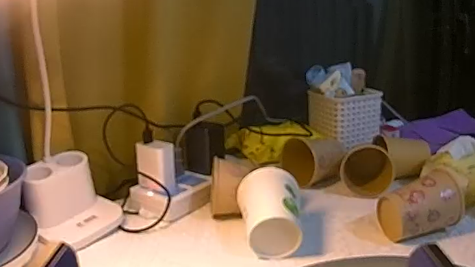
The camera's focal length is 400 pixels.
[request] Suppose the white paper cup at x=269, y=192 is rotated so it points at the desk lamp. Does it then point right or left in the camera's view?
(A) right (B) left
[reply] B
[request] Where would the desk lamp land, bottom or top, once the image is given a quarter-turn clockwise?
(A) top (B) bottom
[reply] A
